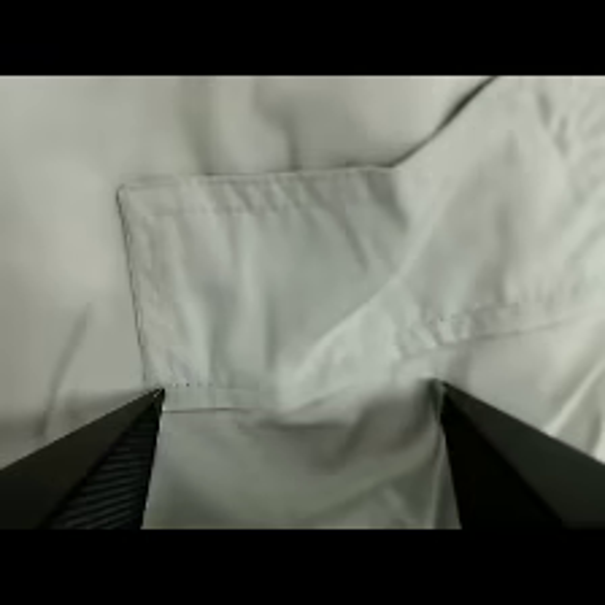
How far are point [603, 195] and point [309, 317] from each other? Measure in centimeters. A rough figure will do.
7
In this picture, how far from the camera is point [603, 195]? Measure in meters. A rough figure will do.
0.15
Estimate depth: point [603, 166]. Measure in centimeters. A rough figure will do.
15
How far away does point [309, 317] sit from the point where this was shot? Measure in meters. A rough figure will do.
0.14
